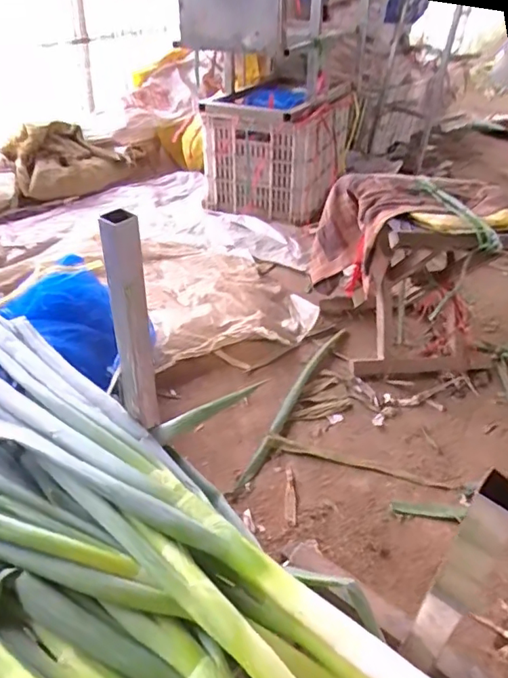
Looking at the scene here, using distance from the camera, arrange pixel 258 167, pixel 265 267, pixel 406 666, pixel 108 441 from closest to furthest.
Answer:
pixel 406 666 → pixel 108 441 → pixel 265 267 → pixel 258 167

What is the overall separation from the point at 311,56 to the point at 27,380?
119.7 centimetres

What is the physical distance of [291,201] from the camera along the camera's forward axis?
1.589 metres

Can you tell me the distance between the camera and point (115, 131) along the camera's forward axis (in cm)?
169.5

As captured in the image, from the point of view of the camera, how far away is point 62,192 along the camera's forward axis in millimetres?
1642

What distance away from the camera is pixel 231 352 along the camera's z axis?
109.7 cm

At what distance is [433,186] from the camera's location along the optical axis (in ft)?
3.457

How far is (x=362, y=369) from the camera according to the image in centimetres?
106.5

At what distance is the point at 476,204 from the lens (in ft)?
3.335

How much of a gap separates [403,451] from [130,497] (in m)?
0.571

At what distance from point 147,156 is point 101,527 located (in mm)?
1547

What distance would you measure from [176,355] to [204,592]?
647 mm

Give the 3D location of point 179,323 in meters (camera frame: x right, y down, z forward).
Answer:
(-0.161, -0.033, 1.129)

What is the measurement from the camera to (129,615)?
420 mm

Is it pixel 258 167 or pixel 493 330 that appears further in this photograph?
pixel 258 167

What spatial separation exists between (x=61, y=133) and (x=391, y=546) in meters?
1.430

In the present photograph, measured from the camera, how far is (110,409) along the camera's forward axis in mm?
600

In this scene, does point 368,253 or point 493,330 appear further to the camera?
point 493,330

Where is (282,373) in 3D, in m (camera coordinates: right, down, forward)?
(0.057, 0.069, 1.047)

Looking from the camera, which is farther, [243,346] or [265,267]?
[265,267]

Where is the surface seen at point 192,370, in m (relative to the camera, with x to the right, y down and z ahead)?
(-0.122, 0.063, 1.036)

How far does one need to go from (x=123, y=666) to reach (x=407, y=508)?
0.519m

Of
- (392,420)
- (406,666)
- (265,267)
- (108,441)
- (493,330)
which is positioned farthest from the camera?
(265,267)
